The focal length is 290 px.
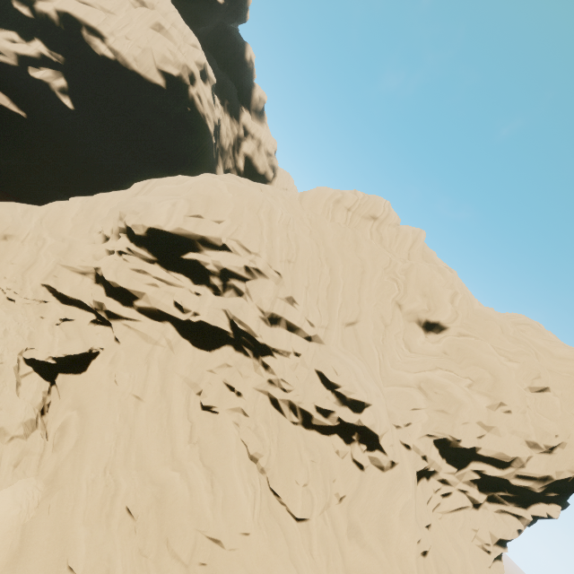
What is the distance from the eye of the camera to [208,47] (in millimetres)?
68562

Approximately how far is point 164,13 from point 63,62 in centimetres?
1911

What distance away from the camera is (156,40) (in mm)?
45125

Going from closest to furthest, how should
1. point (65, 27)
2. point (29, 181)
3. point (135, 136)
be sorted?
1. point (65, 27)
2. point (29, 181)
3. point (135, 136)

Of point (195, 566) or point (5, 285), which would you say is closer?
point (195, 566)

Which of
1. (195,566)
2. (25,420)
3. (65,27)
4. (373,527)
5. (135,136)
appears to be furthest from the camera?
(135,136)

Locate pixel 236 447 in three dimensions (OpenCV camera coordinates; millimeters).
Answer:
(-2955, 9387, 16734)

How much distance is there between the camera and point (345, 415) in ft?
59.5

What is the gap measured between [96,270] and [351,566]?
2398cm

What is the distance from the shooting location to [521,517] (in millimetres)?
18797

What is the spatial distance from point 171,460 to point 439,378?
17851 millimetres

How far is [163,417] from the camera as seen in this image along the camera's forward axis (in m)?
17.1

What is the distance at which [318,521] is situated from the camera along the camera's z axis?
15.8 meters

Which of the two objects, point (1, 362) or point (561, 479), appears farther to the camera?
point (561, 479)

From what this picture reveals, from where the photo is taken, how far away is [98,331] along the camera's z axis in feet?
64.3

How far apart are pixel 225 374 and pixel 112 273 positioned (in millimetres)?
10223

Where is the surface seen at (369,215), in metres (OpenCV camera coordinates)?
(9.07, -7.88, 31.70)

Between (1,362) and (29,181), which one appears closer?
(1,362)

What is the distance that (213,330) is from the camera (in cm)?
1925

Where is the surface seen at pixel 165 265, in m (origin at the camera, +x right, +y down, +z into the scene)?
(-8.41, -1.46, 19.86)

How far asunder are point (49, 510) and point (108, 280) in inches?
482

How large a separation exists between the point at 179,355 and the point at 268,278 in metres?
7.91

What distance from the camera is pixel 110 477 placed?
13.6 metres
